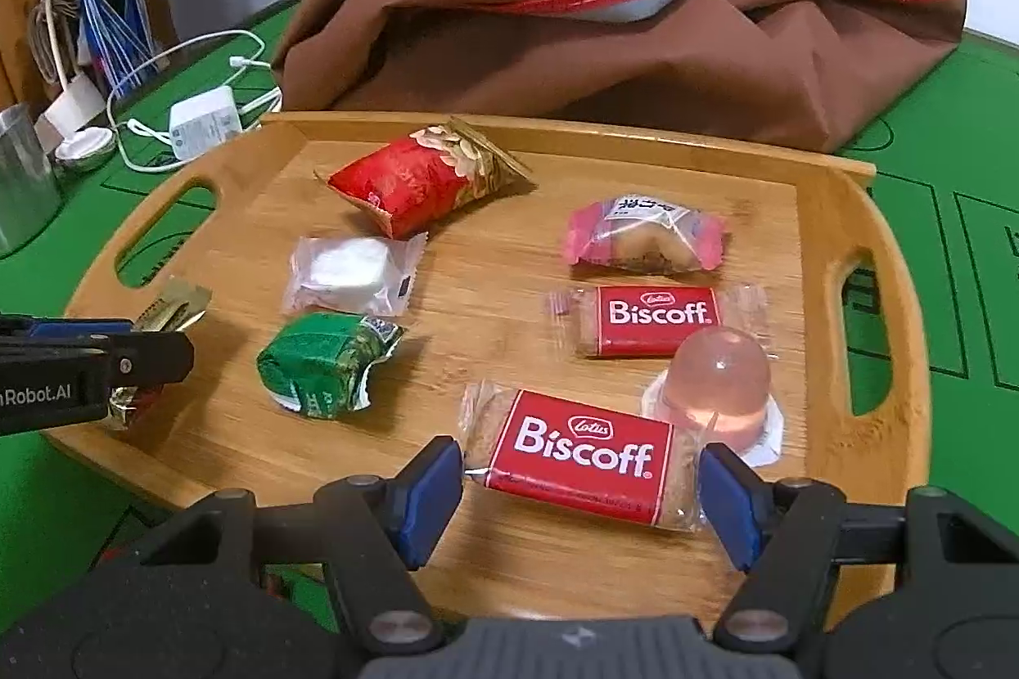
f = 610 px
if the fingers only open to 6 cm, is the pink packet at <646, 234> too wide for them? Nope
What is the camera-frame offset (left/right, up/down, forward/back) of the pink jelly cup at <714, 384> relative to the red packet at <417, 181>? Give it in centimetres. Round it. Right by 11 cm, down by 8 cm, back by 7 cm
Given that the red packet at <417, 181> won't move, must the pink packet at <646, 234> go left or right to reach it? Left
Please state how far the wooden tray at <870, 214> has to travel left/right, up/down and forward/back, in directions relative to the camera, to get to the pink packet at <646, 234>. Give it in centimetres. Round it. Left by 10 cm, down by 1 cm, forward by 1 cm
